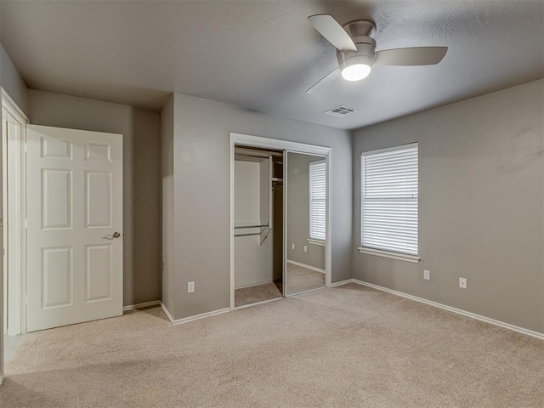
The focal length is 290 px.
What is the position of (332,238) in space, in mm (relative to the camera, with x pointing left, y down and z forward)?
(-947, 537, 4449)

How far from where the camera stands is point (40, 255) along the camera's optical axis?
295cm

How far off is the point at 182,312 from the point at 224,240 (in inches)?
35.8

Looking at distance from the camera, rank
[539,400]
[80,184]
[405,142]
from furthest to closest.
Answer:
[405,142] → [80,184] → [539,400]

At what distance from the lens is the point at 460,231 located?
339 cm

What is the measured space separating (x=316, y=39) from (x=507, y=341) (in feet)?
10.5

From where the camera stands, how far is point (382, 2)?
1699 millimetres

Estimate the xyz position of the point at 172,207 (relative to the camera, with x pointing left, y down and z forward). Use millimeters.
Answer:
(1121, 43, 3203)

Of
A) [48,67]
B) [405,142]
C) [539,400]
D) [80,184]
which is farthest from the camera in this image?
[405,142]

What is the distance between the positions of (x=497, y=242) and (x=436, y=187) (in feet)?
2.93

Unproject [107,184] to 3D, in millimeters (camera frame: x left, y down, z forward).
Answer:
(1889, -220, 3277)

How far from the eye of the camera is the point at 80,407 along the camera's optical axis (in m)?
1.83

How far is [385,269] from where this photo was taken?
421cm

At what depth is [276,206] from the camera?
4488 millimetres

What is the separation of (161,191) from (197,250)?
1.03 metres

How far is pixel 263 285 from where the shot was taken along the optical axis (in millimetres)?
4430

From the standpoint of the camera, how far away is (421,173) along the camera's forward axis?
3.76m

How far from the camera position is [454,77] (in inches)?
107

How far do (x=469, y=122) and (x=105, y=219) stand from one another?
14.2 ft

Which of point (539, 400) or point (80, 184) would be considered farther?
point (80, 184)

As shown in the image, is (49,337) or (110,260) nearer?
(49,337)

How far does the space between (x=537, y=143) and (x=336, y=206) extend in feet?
7.90

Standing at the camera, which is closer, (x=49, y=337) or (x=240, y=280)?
(x=49, y=337)
